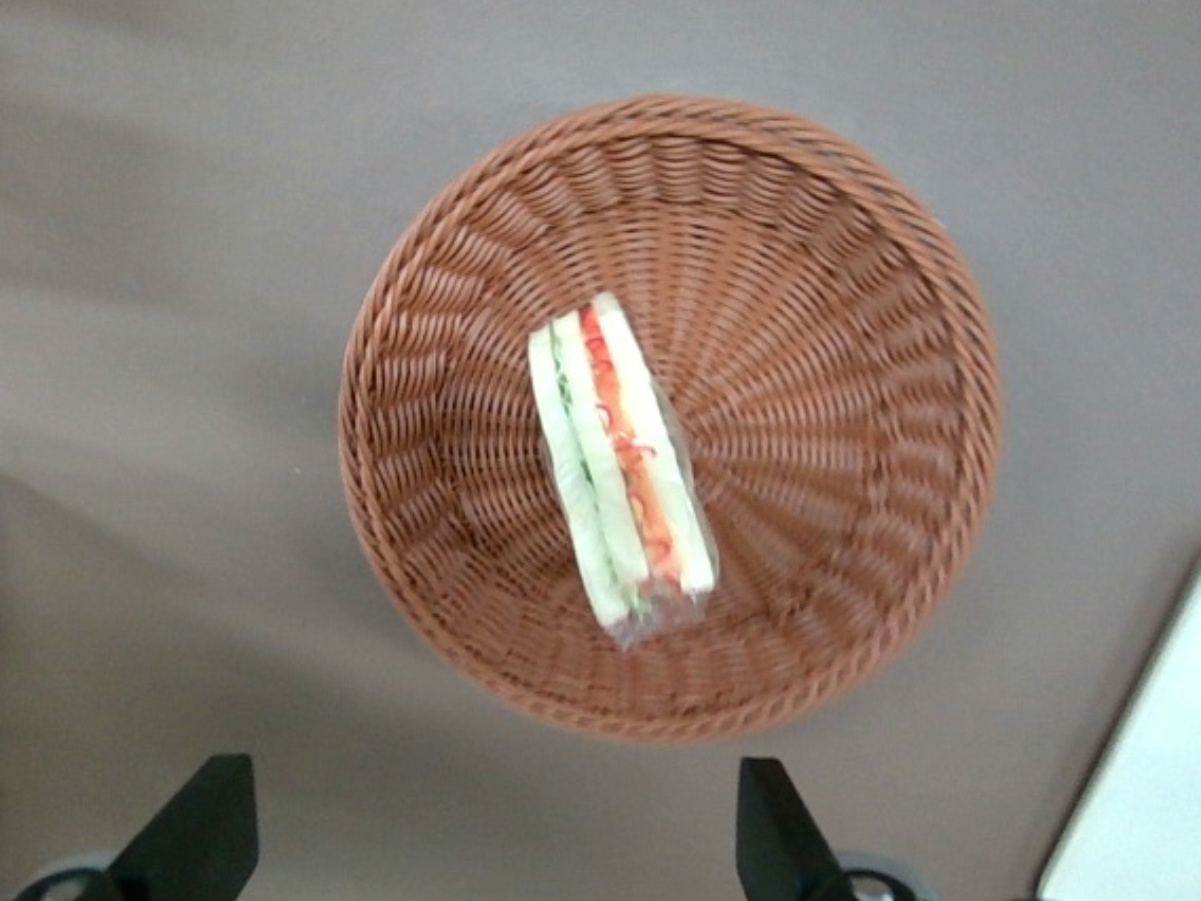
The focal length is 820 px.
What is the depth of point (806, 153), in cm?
32.4
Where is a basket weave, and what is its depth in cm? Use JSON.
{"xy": [804, 305], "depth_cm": 38.2}
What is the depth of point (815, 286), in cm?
38.1
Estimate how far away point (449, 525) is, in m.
0.423
